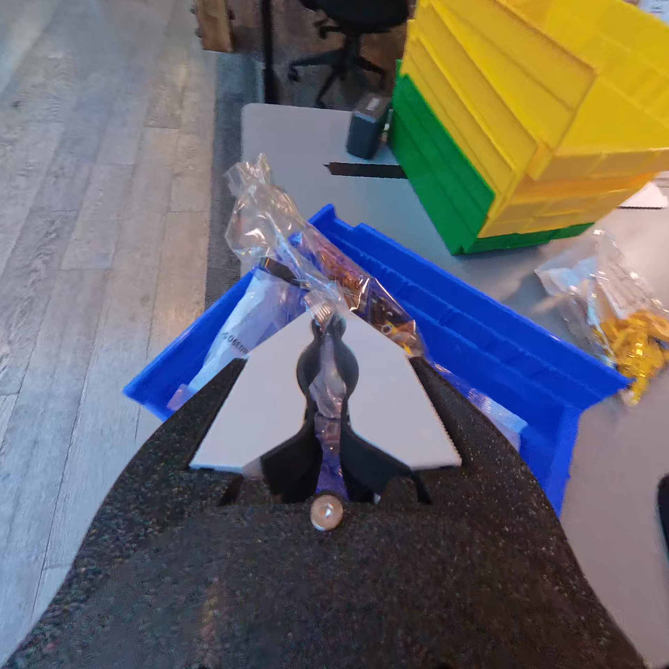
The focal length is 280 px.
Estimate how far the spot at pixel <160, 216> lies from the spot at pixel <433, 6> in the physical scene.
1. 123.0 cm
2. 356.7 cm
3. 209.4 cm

1. 123.0 cm

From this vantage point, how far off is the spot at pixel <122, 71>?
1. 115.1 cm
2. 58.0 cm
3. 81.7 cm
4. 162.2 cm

4. 162.2 cm

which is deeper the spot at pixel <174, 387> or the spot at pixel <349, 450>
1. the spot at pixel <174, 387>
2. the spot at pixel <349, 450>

1. the spot at pixel <174, 387>

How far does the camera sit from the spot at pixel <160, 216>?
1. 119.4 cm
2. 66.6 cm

1. 119.4 cm

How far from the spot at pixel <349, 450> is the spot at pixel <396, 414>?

1.6 cm

